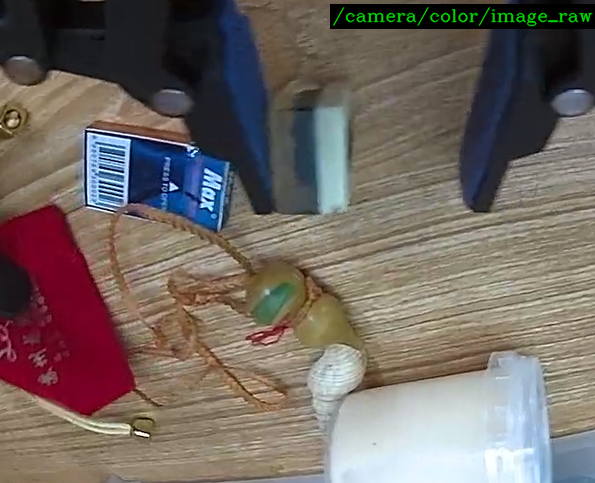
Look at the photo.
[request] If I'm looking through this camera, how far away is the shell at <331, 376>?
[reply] I'd estimate 16.3 centimeters.
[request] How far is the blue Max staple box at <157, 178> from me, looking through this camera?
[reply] I'd say 14.3 centimeters.
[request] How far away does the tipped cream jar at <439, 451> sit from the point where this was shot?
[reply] Close to 12.7 centimeters.
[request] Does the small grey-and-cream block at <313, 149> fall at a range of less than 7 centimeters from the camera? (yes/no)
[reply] No
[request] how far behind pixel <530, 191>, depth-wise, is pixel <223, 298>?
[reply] by 3.5 centimeters
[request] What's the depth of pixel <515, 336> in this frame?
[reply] 15.8 centimeters.
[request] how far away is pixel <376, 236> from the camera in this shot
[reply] Roughly 14.9 centimeters.
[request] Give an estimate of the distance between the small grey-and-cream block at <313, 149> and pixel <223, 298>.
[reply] Somewhere around 7.9 centimeters.
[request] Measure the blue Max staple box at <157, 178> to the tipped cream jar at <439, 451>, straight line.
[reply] Straight line: 11.1 centimeters.
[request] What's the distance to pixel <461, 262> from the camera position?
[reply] I'd estimate 14.8 centimeters.
